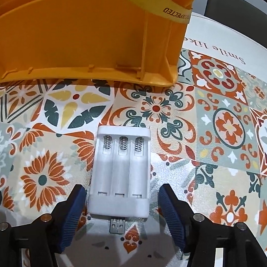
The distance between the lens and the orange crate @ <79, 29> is 11.5 centimeters.
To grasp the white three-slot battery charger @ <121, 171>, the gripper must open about 4.8 centimeters.
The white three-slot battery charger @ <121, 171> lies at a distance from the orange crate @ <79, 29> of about 14.1 centimeters.
